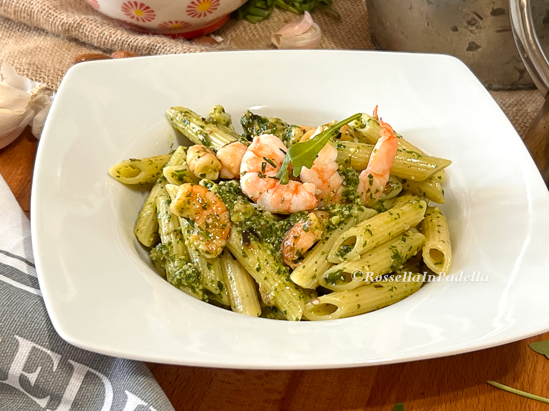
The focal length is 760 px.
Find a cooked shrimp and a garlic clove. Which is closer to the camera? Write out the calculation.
Cooked shrimp: at (379, 165), depth: about 32.9 cm
Garlic clove: at (298, 34), depth: about 47.2 cm
Depths: 32.9 < 47.2
Closer: cooked shrimp
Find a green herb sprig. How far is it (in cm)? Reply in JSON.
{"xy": [308, 151], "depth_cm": 30.3}
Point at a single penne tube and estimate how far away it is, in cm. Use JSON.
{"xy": [203, 262], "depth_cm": 31.8}
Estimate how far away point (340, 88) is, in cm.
38.8
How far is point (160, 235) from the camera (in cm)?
33.4
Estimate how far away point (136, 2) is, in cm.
41.5
